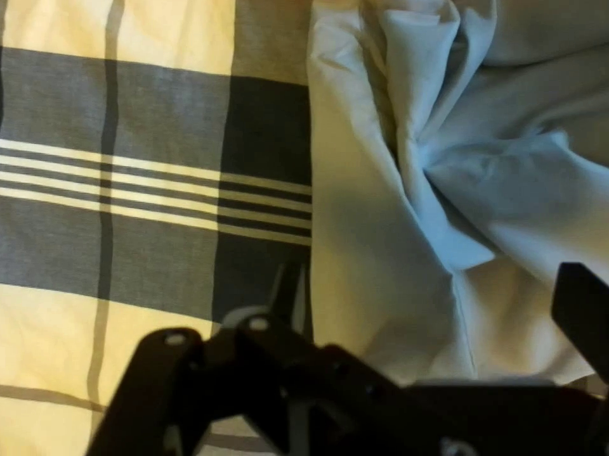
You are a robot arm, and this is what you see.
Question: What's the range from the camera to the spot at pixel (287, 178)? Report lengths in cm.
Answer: 28.9

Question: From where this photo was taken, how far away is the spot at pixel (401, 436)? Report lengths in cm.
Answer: 7.0

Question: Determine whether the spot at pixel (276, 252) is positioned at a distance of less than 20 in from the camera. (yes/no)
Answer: yes

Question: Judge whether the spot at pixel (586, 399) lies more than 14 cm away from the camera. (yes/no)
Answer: no

